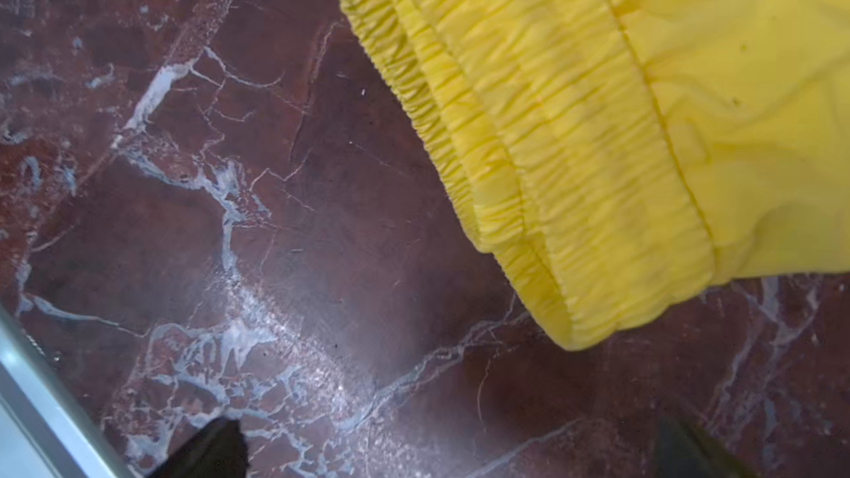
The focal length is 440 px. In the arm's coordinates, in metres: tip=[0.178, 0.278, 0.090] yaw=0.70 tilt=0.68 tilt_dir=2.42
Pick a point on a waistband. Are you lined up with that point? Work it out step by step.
Waistband: at (549, 94)
Where the gripper would land if lowered straight down: (478, 366)
Error right in the picture ≈ 0.024 m
Error up in the picture ≈ 0.077 m
Picture right, in the arm's axes = (cos(yaw), sin(yaw)) = (cos(0.70), sin(0.70)) = (0.765, 0.644)
Picture up, in the arm's axes = (-sin(yaw), cos(yaw)) = (-0.644, 0.765)
Move = error right × picture right + error up × picture up = 0.024 × (0.765, 0.644) + 0.077 × (-0.644, 0.765) = (-0.031, 0.074) m
New position = tip + move = (0.178, 0.278) + (-0.031, 0.074) = (0.147, 0.352) m
Distance to move = √((-0.031)² + 0.074²) = 0.080 m
Lined up (within 0.02 m)? 0.080 ≥ 0.02, so no
